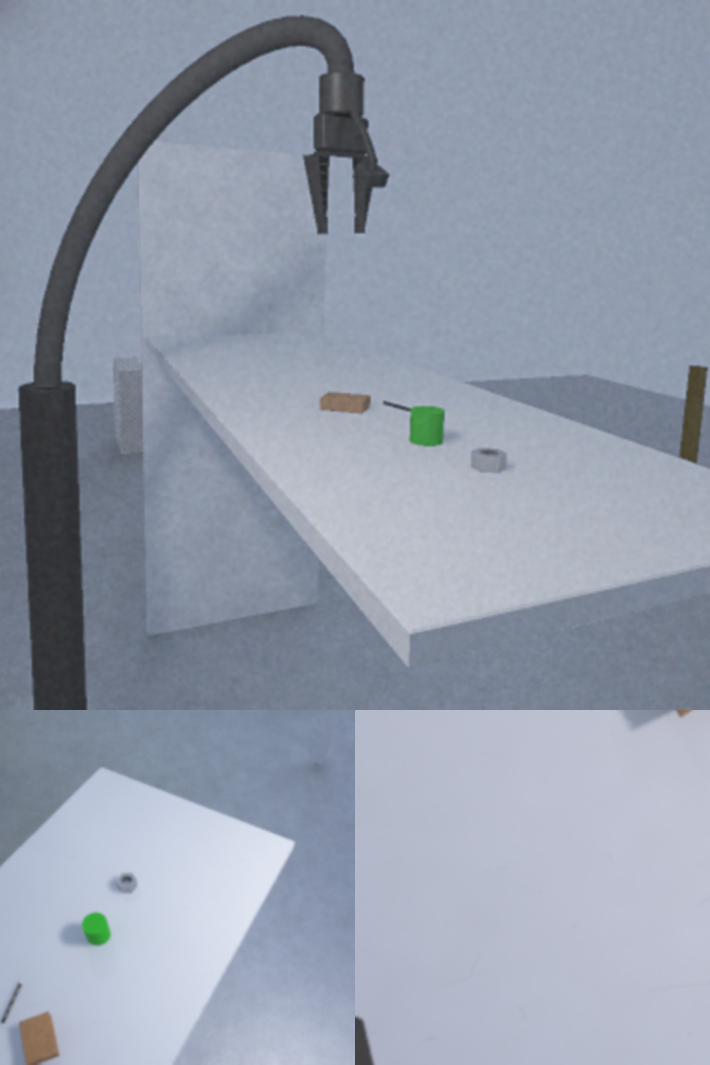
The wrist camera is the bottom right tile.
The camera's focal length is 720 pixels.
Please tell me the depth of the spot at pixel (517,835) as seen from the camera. 0.403 m.
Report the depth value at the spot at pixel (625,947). 0.422 m.
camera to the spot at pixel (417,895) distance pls 0.431 m.
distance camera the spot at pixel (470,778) 0.393 m.
